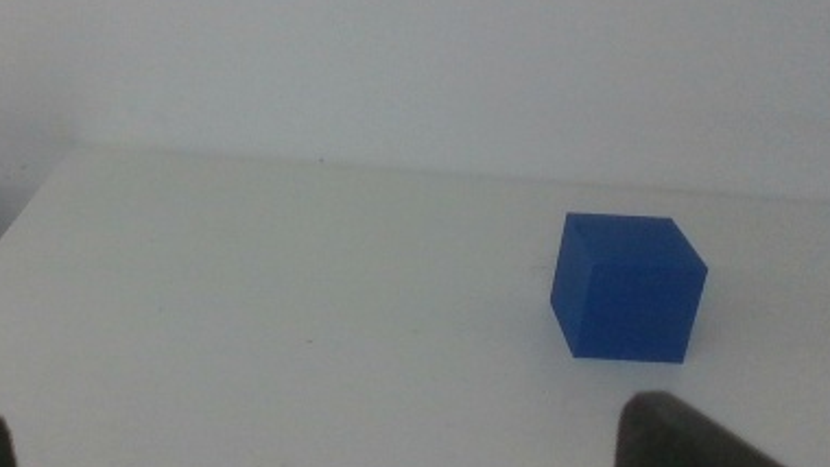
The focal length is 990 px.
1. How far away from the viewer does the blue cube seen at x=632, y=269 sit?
Estimated at 44.0 cm.
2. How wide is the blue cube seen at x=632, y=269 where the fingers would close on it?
Just about 7.0 cm.
